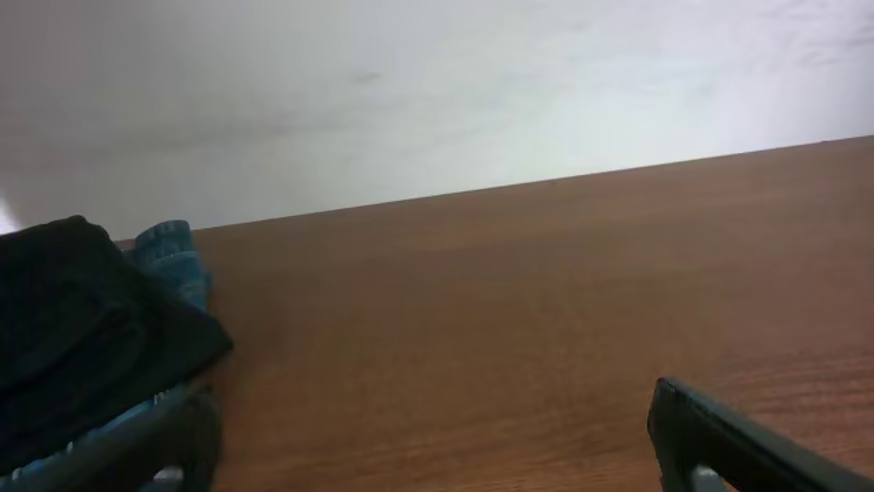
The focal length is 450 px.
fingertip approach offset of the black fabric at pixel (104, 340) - 15 centimeters
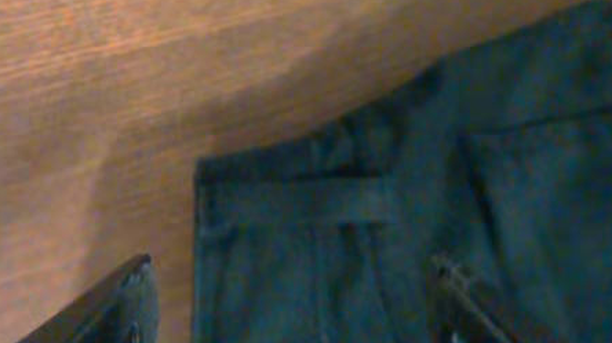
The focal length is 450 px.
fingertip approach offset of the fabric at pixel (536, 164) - 9 centimeters
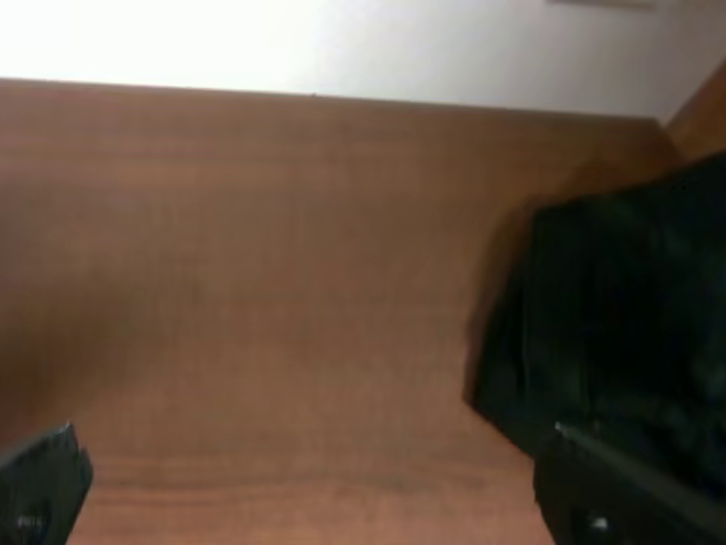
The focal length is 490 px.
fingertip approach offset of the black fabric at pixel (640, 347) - 19 centimeters
